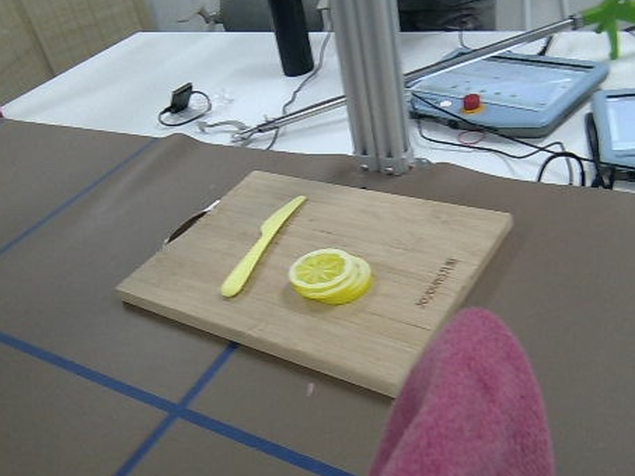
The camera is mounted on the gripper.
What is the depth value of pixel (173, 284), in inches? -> Close to 25.6 in.
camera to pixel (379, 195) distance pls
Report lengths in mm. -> It's about 708 mm away.
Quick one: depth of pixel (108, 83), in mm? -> About 1591 mm.
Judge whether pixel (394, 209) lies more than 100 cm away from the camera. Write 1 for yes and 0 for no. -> 0
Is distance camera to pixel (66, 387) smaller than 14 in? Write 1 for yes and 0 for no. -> 0
